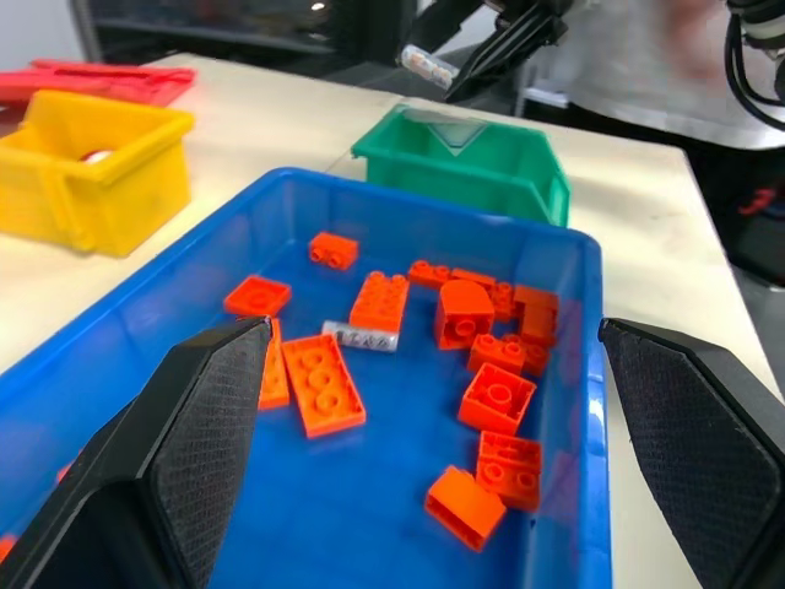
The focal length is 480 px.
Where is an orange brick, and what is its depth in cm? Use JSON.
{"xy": [325, 392], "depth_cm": 25.3}
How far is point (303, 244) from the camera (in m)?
0.379
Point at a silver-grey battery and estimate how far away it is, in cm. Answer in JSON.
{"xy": [350, 336], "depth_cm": 28.9}
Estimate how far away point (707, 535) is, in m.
0.066
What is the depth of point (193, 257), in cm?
27.3
